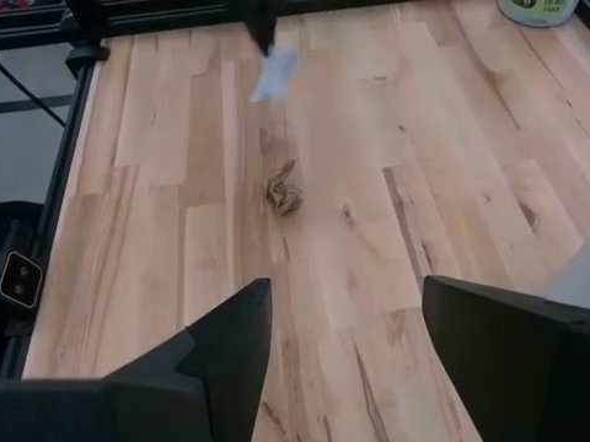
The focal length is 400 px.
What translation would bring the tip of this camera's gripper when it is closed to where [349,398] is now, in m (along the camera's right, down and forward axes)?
(0.031, 0.127, 0.216)

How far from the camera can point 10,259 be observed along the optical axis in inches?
14.08

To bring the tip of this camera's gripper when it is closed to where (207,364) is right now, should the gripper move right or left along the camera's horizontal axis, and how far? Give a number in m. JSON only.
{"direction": "left", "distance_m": 0.029}

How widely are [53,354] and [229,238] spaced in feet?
0.614

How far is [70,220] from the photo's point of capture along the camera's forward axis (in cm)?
43.9

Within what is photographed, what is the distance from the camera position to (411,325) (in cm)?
35.3

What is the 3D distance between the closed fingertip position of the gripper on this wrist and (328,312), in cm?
26.5

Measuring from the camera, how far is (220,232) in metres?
0.418

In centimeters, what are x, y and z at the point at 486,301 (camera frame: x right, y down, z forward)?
(3.9, 1.7, 8.0)

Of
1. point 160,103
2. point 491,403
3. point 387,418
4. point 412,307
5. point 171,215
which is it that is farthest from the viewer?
point 160,103

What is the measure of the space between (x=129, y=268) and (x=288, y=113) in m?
0.263

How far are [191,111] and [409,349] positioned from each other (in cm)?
39.0

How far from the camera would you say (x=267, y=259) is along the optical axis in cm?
39.8

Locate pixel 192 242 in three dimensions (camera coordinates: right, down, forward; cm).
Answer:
(-10.5, 2.2, 41.4)

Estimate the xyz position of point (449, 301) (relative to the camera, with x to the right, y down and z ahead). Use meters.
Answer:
(0.034, 0.017, 0.085)

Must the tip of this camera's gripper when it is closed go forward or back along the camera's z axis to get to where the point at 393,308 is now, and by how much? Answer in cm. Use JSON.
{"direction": "forward", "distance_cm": 25.4}

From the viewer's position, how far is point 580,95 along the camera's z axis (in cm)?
49.3

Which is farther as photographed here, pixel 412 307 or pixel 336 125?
pixel 336 125

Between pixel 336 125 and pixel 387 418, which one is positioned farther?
pixel 336 125

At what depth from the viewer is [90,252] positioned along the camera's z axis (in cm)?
41.5

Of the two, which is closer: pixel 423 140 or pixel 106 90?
pixel 423 140

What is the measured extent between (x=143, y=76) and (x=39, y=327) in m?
0.358

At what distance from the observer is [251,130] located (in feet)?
1.625

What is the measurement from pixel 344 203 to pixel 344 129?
0.110 meters

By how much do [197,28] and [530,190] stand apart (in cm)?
52.5

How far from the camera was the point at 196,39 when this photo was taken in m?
0.605

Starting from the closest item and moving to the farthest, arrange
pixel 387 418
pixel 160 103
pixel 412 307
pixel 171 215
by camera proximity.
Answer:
1. pixel 387 418
2. pixel 412 307
3. pixel 171 215
4. pixel 160 103
